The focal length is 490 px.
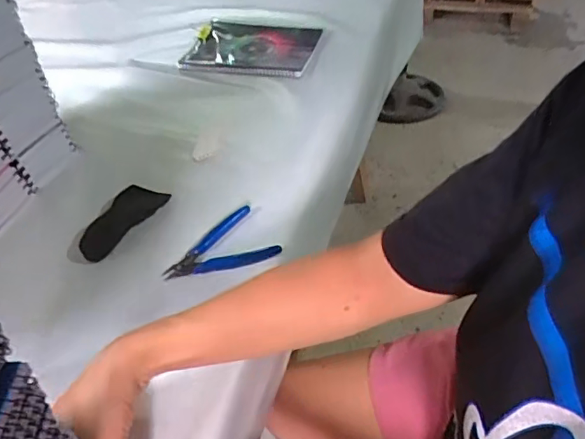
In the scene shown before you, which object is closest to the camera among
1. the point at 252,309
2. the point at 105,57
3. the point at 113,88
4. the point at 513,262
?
the point at 513,262

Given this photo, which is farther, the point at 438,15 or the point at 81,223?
the point at 438,15

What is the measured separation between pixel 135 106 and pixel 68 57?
0.255 m

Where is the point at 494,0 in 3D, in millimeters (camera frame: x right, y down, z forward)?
(992, -1075, 2445)

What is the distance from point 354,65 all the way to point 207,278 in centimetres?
53.1

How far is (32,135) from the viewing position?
0.607 meters

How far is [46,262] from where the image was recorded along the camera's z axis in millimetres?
619

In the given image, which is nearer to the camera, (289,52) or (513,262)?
(513,262)

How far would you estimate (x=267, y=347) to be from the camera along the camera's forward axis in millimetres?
379

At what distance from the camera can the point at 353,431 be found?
1.868 feet

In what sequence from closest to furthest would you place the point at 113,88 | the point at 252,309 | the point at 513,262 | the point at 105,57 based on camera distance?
1. the point at 513,262
2. the point at 252,309
3. the point at 113,88
4. the point at 105,57

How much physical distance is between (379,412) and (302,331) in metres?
0.252

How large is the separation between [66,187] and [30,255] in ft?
0.316

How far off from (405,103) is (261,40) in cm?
133.5

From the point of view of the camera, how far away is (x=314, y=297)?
0.373 meters

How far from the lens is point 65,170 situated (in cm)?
64.8

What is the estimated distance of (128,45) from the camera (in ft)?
2.858

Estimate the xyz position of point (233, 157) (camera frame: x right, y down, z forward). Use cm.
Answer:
(-7.9, -8.3, 66.7)

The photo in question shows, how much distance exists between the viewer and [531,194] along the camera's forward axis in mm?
255

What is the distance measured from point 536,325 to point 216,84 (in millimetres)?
622

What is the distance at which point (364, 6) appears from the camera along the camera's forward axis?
1.065m

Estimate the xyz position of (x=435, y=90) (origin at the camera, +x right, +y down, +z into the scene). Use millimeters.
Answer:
(624, -562, 2159)

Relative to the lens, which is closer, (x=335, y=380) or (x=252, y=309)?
(x=252, y=309)
